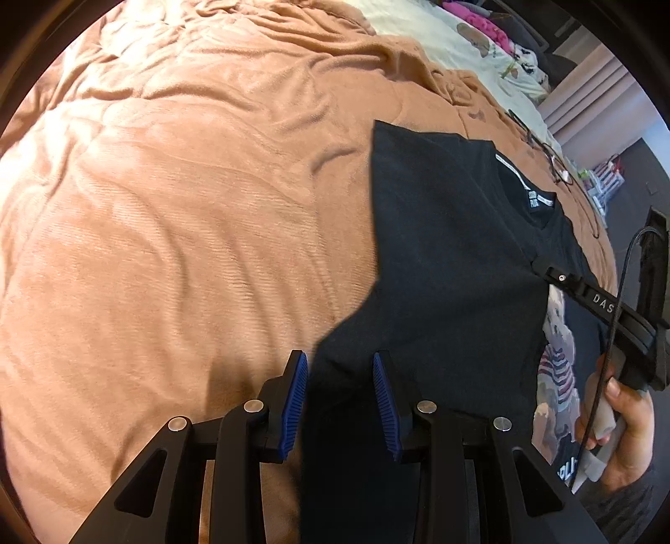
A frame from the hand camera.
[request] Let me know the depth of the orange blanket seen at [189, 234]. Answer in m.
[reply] Around 0.124 m
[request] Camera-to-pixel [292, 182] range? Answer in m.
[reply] Around 0.156 m
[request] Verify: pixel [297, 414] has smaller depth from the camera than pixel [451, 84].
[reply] Yep
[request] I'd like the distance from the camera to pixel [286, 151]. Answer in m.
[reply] Around 0.165 m
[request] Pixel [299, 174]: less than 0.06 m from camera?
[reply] Nope
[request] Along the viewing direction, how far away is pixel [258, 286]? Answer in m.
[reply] Around 0.129 m
